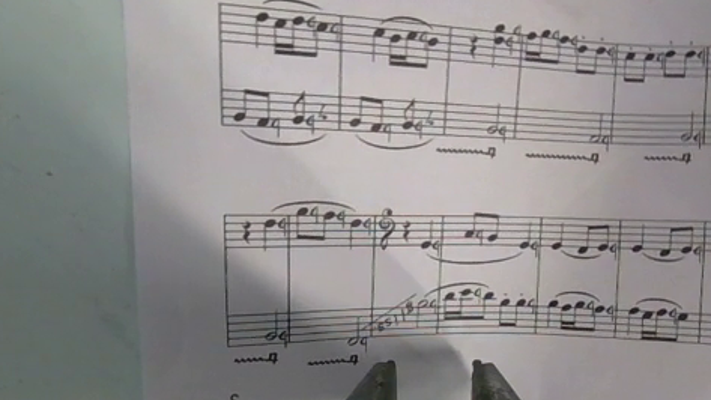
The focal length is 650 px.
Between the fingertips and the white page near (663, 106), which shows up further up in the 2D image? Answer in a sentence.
In the 2D image, the white page near (663, 106) appears further up.
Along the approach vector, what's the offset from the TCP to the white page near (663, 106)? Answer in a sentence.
The forward offset of the white page near (663, 106) from the gripper's fingertips along the approach axis is 52 mm.
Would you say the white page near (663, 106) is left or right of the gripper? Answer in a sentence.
For alignment with the white page near (663, 106), the direction of travel is right.
